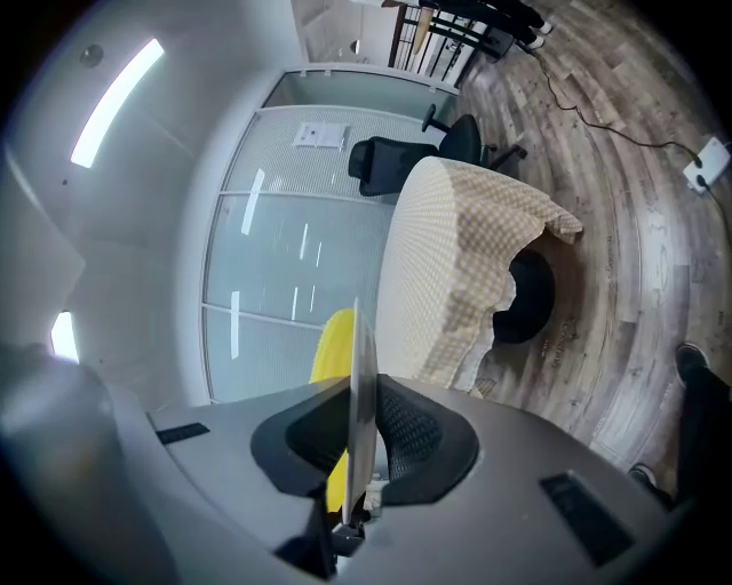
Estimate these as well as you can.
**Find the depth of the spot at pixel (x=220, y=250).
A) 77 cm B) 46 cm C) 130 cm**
C) 130 cm

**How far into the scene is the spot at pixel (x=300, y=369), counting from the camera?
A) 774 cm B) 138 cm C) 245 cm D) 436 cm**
B) 138 cm

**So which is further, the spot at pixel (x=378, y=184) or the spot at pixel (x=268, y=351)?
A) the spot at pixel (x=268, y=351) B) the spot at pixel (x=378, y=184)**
A) the spot at pixel (x=268, y=351)

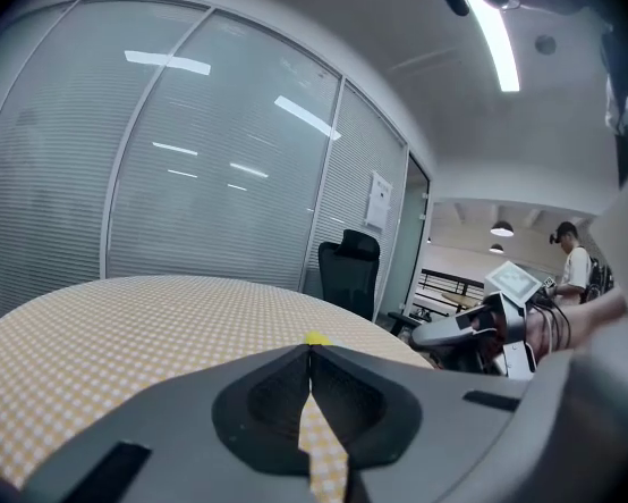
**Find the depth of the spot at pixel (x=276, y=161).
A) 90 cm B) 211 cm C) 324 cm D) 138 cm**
A) 90 cm

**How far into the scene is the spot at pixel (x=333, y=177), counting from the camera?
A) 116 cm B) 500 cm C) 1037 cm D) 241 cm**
A) 116 cm

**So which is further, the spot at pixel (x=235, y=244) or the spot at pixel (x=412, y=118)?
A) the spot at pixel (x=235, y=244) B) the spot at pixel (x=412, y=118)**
B) the spot at pixel (x=412, y=118)

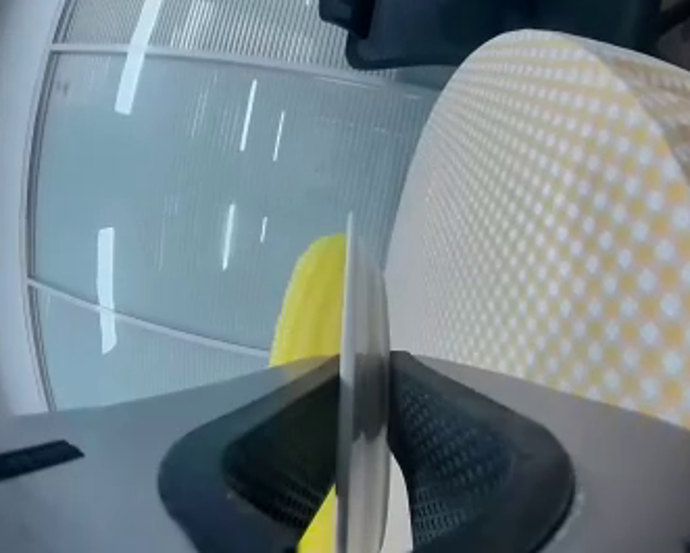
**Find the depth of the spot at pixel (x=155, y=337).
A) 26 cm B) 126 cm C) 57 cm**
B) 126 cm

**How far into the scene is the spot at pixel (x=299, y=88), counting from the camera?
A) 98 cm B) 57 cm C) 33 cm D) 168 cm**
A) 98 cm

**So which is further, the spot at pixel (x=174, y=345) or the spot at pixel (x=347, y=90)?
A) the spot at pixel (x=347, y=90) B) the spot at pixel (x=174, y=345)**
B) the spot at pixel (x=174, y=345)

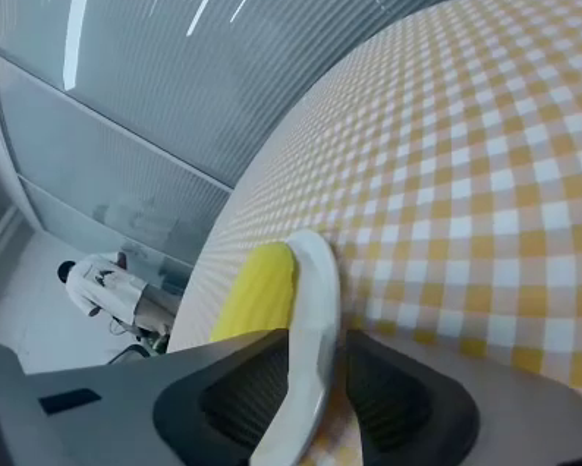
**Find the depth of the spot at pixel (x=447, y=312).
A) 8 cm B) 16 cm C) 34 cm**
A) 8 cm

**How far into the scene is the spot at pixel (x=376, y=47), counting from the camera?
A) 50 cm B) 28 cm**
B) 28 cm

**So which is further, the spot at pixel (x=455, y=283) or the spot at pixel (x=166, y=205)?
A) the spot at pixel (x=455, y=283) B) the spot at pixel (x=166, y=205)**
B) the spot at pixel (x=166, y=205)

